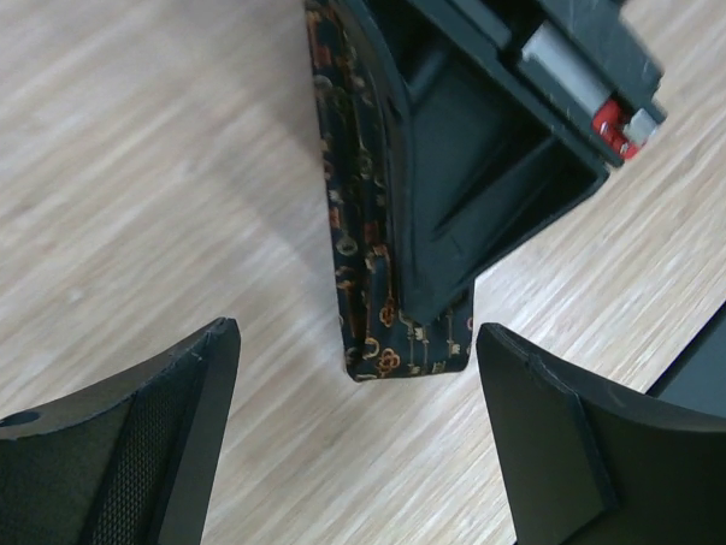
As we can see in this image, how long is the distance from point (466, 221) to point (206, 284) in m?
0.11

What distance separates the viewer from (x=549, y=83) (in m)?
0.12

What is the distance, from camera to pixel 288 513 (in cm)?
19.1

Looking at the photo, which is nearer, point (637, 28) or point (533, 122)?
point (533, 122)

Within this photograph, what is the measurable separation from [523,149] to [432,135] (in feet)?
0.09

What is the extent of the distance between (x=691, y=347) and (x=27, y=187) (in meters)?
0.31

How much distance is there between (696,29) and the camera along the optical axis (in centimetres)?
24.7

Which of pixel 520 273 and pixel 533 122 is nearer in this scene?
pixel 533 122

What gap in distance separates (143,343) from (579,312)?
192mm

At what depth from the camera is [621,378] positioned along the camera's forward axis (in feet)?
0.72

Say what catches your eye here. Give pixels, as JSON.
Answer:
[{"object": "tie", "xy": [391, 347]}]

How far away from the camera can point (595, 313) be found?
222 millimetres

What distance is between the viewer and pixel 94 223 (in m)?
0.19

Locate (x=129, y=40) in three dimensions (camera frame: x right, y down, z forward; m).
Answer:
(-0.098, -0.097, 0.197)

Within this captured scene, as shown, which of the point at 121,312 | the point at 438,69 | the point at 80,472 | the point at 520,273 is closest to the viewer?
the point at 80,472

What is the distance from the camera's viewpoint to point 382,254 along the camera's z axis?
18.2cm

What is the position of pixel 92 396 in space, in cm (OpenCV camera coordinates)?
(-5.0, 2.3, 8.7)

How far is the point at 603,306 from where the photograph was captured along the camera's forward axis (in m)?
0.22
